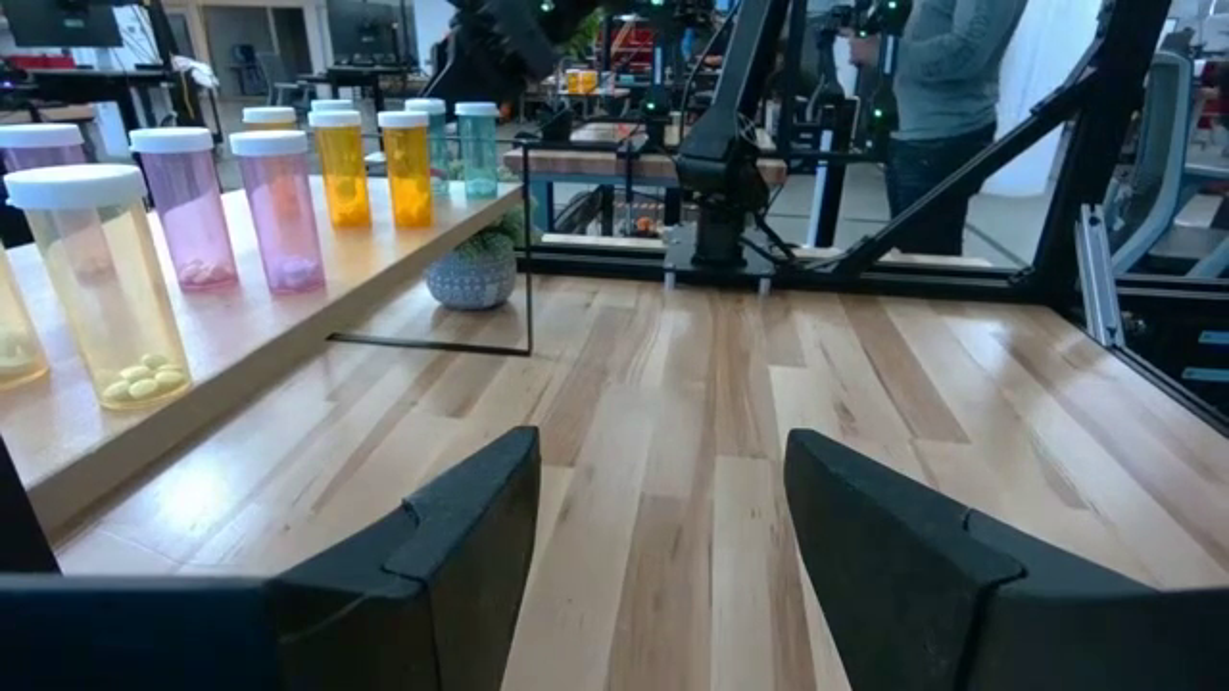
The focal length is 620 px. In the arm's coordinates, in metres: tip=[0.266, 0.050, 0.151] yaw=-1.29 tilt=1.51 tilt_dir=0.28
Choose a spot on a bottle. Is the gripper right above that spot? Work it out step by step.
Bottle: pixel (79, 200)
Spot straight below the gripper: below the image
Offset right in the image ≈ -0.147 m
Offset up in the image ≈ 0.065 m
Image right, in the arm's axes = (cos(yaw), sin(yaw)) = (cos(-1.29), sin(-1.29)) = (0.277, -0.961)
Image up, in the arm's axes = (-sin(yaw), cos(yaw)) = (0.961, 0.277)
Move = offset right · image right + offset up · image up = -0.147 · (0.277, -0.961) + 0.065 · (0.961, 0.277) = (0.022, 0.159) m
New position = tip + move = (0.266, 0.050) + (0.022, 0.159) = (0.288, 0.209) m
Distance to move = √(0.022² + 0.159²) = 0.161 m
Lined up (within 0.02 m)? 0.161 ≥ 0.02, so no
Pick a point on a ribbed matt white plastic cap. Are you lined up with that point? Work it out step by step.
Ribbed matt white plastic cap: pixel (279, 142)
Spot straight below the gripper: below the image
Offset right in the image ≈ -0.141 m
Offset up in the image ≈ 0.156 m
Image right, in the arm's axes = (cos(yaw), sin(yaw)) = (cos(-1.29), sin(-1.29)) = (0.277, -0.961)
Image up, in the arm's axes = (-sin(yaw), cos(yaw)) = (0.961, 0.277)
Move = offset right · image right + offset up · image up = -0.141 · (0.277, -0.961) + 0.156 · (0.961, 0.277) = (0.111, 0.179) m
New position = tip + move = (0.266, 0.050) + (0.111, 0.179) = (0.377, 0.229) m
Distance to move = √(0.111² + 0.179²) = 0.211 m
Lined up (within 0.02 m)? 0.211 ≥ 0.02, so no
